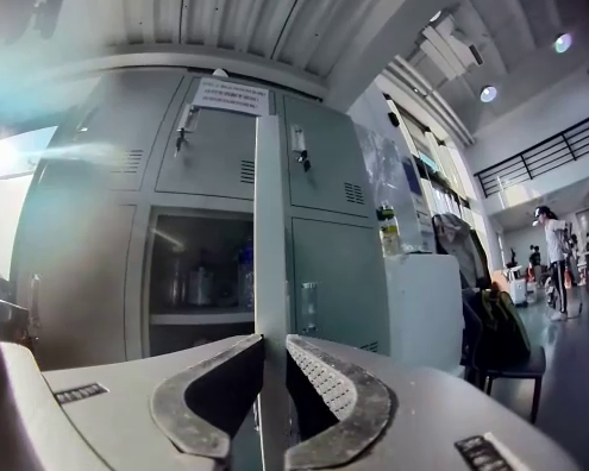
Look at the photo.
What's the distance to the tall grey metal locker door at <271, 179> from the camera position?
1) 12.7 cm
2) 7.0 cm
1)
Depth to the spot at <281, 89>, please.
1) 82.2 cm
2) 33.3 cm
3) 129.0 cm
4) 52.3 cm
3)
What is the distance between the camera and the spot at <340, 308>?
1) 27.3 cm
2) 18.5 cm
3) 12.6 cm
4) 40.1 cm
4)
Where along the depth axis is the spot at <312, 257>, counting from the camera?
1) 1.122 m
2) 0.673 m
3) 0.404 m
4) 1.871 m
3)
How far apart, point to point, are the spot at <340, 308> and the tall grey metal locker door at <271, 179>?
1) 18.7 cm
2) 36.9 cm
2)
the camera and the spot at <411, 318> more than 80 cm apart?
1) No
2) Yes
1)
